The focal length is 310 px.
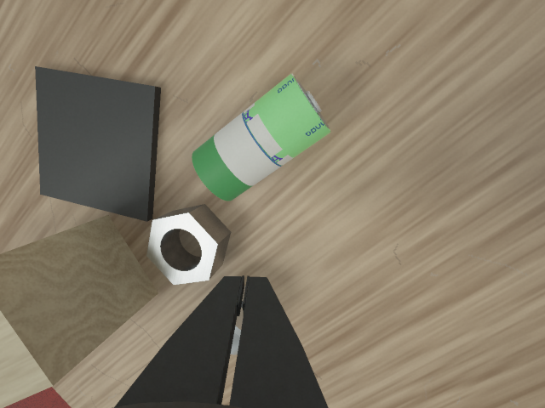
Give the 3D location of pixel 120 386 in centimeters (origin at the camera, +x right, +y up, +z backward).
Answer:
(-9.5, -11.4, -19.3)

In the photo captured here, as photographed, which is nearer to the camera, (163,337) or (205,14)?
(205,14)

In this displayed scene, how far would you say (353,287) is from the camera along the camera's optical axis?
143mm

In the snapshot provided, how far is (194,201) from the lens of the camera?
15.1cm

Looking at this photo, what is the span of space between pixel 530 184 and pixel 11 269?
0.644 ft

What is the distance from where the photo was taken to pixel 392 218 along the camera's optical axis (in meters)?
0.132

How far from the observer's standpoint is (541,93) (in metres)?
0.110

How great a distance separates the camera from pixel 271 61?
0.421 feet

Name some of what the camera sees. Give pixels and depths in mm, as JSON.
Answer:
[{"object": "battery", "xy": [260, 139], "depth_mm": 110}, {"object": "block", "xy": [64, 303], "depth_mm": 124}, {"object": "nut", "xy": [174, 252], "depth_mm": 151}, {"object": "tile", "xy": [98, 141], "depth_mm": 150}]

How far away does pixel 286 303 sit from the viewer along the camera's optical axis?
0.501ft

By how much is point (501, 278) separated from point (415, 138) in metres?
0.068

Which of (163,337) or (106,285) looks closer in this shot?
(106,285)

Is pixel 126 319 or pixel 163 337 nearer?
pixel 126 319

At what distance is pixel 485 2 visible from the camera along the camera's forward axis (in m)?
0.108

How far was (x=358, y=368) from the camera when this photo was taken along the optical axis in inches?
5.99

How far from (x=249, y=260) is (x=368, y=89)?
93mm

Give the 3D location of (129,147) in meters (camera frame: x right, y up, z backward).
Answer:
(-0.068, 0.027, -0.147)

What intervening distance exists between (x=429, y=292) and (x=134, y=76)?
0.542 ft
